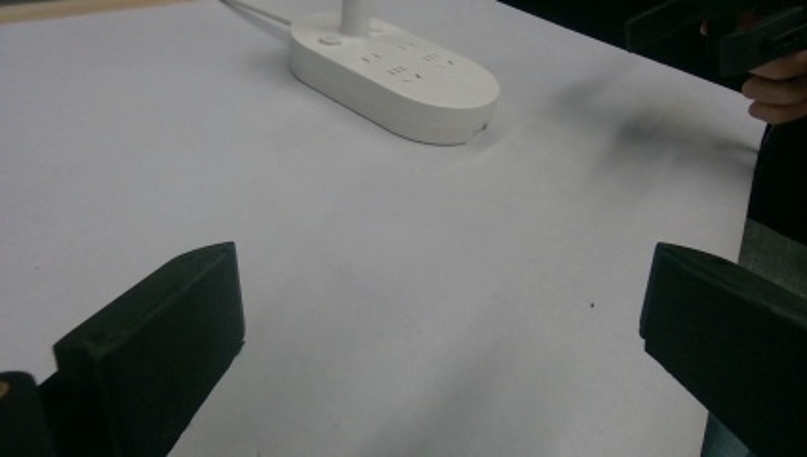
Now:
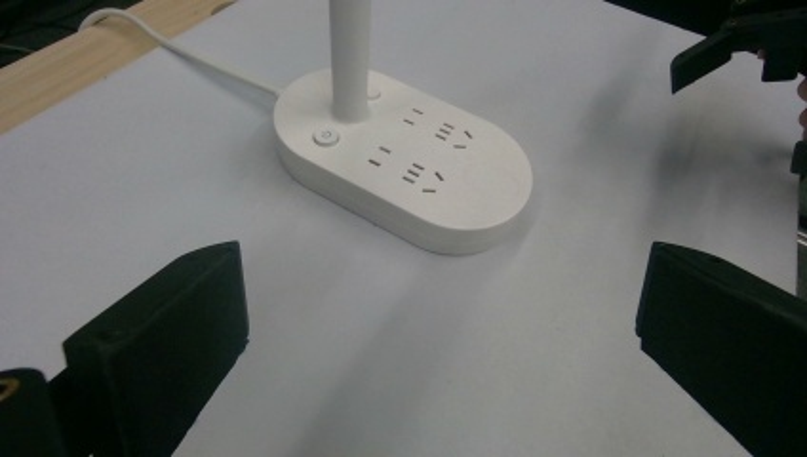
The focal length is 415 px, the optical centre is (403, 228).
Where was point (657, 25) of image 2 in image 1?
[633, 59]
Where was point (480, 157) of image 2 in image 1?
[457, 74]
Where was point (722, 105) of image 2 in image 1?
[685, 111]
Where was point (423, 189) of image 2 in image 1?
[403, 79]
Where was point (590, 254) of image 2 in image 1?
[548, 168]
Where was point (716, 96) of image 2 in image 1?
[680, 105]
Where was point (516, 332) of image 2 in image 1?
[469, 199]
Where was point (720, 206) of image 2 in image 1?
[675, 165]
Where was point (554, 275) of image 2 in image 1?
[512, 173]
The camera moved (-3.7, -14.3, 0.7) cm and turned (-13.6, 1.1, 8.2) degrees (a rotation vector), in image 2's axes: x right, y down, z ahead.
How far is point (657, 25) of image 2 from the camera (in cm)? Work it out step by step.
Match in image 1: (633, 59)
Lens distortion: small
Corrected for the turn = (633, 59) rotated by (13.6, -1.1, -8.2) degrees = (619, -105)
Parallax in y = -105 - 25 = -130 px
Pixels from centre = -105 - 228 = -333 px
Depth = (focal length * move down - pixels from centre * move ahead) / parallax = (415 * (-14.3) - (-333) * 0.7) / (-130) = (-5934.5 - (-233.1)) / (-130) = -5701.4 / (-130) = 43.9 cm
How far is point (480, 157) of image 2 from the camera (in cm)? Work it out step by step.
Match in image 1: (457, 74)
Lens distortion: small
Corrected for the turn = (457, 74) rotated by (13.6, -1.1, -8.2) degrees = (422, -57)
Parallax in y = -57 - 157 = -214 px
Pixels from centre = -57 - 228 = -285 px
Depth = (focal length * move down - pixels from centre * move ahead) / parallax = (415 * (-14.3) - (-285) * 0.7) / (-214) = (-5934.5 - (-199.5)) / (-214) = -5735 / (-214) = 26.8 cm
